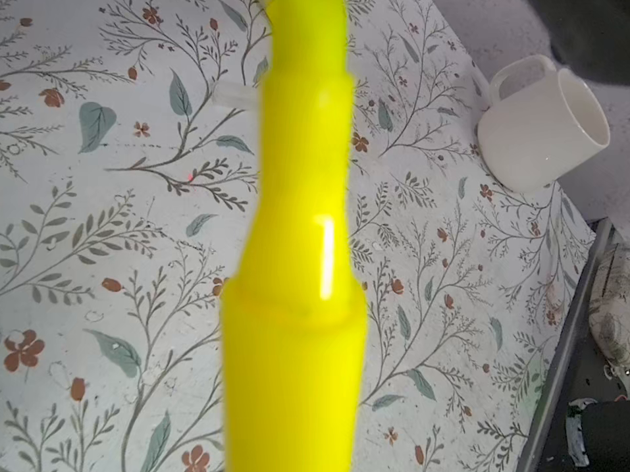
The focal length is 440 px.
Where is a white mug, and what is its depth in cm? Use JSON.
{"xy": [543, 123], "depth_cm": 41.5}
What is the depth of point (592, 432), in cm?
35.0
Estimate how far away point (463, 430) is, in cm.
31.4
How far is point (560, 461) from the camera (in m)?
0.349
